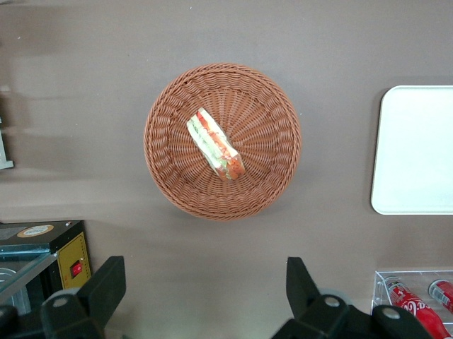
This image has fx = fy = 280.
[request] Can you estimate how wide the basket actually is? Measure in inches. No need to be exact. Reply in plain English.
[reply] About 12 inches.
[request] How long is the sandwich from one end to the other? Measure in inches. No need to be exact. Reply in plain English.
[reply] I'd put the sandwich at 6 inches.
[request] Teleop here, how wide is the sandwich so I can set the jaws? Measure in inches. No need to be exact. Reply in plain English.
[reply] 2 inches
